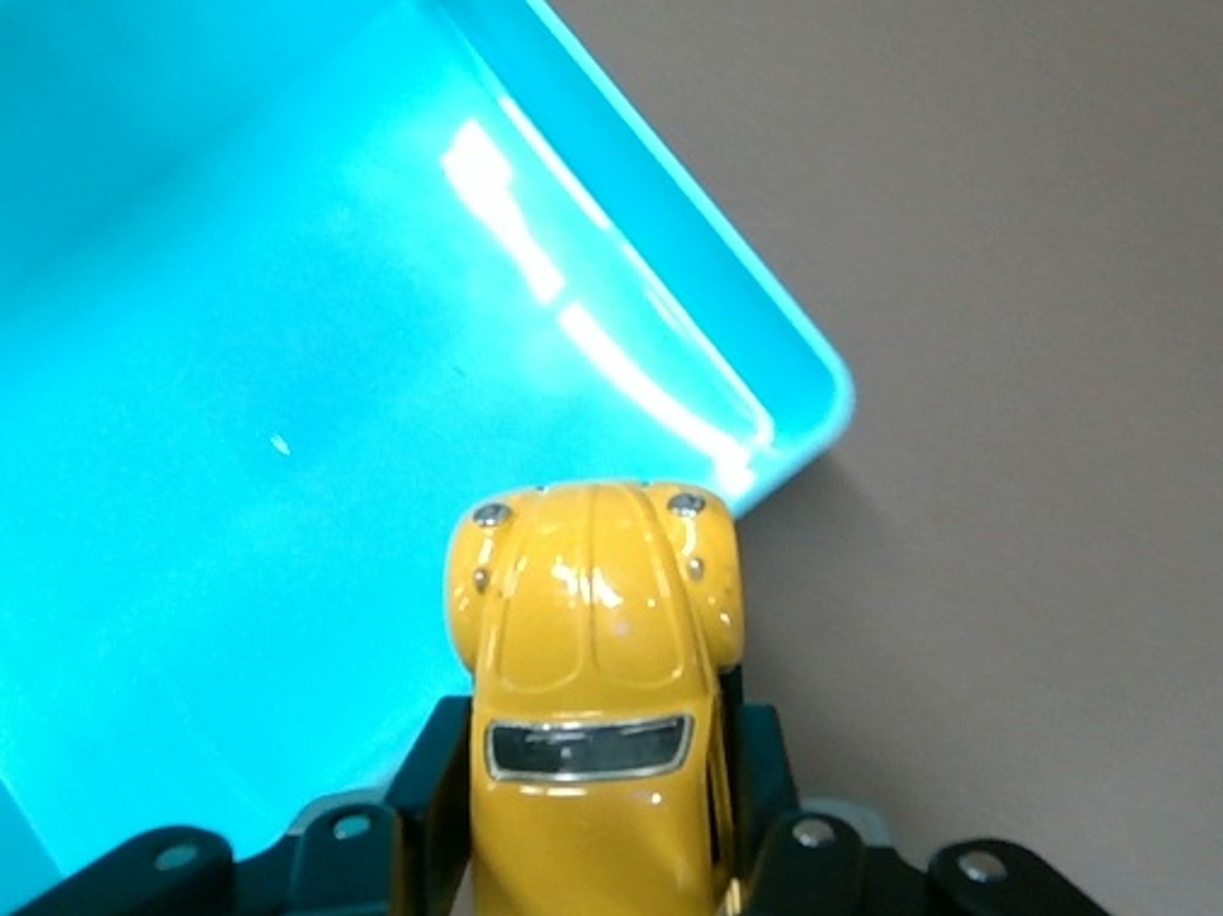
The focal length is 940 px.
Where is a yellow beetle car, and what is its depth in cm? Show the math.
Location: (595, 593)
Edge pixels: (472, 743), (721, 743)
Span in pixels = 721 - 472 = 249 px
Physical span: about 3.6 cm
Depth = focal length * physical span / span in pixels = 940 * 3.6 / 249 = 13.6 cm
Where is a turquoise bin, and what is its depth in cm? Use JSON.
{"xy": [288, 252], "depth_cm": 34.8}
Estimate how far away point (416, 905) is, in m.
0.122
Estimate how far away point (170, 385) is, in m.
0.346
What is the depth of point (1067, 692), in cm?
32.2
